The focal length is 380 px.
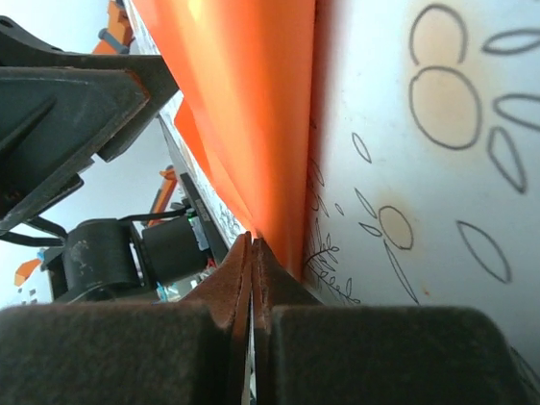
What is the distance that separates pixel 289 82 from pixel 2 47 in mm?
202

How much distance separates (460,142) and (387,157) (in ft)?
0.053

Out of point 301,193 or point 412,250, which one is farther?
point 301,193

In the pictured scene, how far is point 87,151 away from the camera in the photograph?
0.150m

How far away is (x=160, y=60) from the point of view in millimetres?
187

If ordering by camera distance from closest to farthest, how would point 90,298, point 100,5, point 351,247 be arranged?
point 351,247, point 90,298, point 100,5

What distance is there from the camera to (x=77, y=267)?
0.333 meters

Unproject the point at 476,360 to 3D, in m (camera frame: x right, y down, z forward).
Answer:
(0.017, 0.013, 0.032)

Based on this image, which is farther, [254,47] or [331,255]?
[331,255]

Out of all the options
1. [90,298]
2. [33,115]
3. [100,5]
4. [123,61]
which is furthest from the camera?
[100,5]

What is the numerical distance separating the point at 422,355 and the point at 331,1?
55 millimetres

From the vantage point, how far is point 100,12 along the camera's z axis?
532 millimetres

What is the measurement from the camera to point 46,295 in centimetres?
34.0

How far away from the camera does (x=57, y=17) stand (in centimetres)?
51.4

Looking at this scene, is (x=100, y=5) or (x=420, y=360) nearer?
(x=420, y=360)

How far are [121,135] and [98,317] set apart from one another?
196mm

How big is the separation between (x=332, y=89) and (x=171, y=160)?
2.034 feet

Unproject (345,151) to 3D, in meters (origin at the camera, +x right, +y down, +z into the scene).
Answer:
(0.015, -0.010, 0.076)

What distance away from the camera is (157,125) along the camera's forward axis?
64.4 centimetres

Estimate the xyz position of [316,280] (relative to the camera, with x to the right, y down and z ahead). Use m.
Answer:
(0.015, 0.026, 0.126)

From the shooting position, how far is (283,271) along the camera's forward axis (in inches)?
4.10

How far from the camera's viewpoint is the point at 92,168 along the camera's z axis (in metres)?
0.626
